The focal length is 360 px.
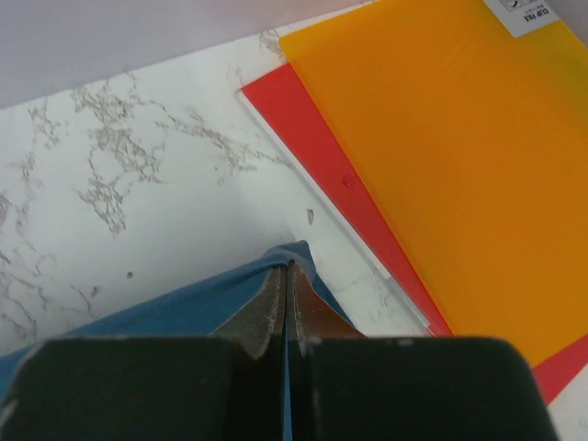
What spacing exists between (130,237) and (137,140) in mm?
82

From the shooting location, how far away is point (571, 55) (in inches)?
12.12

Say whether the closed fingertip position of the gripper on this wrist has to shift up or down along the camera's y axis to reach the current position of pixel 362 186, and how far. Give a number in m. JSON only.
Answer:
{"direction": "up", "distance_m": 0.047}

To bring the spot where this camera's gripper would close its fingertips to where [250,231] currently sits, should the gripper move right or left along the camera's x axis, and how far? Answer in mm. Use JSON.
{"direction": "left", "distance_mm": 30}

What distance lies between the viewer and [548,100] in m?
0.30

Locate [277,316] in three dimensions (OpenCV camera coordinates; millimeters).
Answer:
(-4, 24, 90)

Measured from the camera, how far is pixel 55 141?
291 mm

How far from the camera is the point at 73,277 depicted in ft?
0.86

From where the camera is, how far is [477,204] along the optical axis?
0.886 ft

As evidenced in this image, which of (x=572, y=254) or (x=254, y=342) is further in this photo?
(x=572, y=254)

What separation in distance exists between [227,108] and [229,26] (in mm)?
72

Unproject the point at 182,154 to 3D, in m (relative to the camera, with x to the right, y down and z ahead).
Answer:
(-0.089, -0.054, 0.291)

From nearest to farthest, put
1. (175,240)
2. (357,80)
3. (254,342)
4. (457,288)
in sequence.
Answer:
(254,342)
(457,288)
(175,240)
(357,80)

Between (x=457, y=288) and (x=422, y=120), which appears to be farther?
(x=422, y=120)

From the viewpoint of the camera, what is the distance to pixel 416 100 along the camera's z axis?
0.961 feet

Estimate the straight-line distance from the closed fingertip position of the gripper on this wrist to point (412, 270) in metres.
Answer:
0.14

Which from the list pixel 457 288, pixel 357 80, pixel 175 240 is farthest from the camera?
pixel 357 80

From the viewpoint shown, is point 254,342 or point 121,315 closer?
point 254,342

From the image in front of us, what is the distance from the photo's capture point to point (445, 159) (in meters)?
0.28

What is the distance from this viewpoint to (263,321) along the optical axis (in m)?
0.09

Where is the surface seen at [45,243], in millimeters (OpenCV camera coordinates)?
(-187, 16, 269)

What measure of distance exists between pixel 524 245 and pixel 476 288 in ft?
0.17

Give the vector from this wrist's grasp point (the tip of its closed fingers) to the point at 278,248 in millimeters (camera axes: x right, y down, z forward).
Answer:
(-8, 0, 122)

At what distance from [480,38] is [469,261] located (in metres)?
0.20

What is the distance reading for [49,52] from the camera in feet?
0.88

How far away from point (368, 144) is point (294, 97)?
0.234ft

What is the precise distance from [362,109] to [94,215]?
227 millimetres
